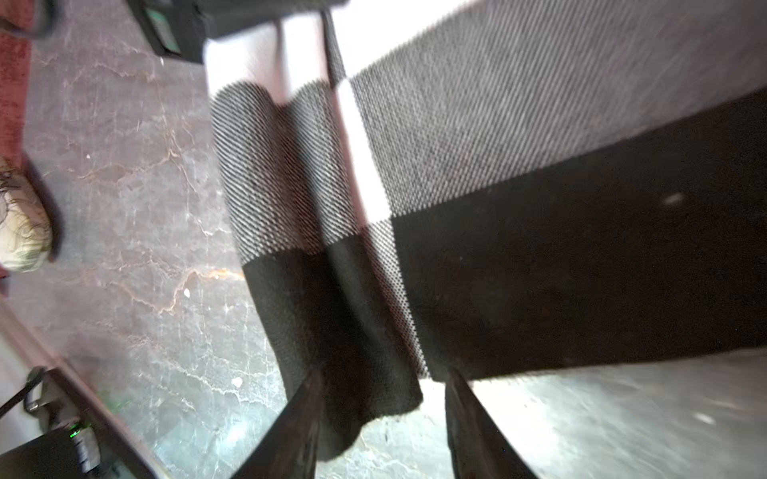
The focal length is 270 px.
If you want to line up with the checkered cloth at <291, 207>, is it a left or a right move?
The answer is left.
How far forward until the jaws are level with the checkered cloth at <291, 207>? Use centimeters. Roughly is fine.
Something like 6cm.
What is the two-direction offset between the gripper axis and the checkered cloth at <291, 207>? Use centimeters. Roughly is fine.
It's 5cm left and 4cm up in the gripper's frame.
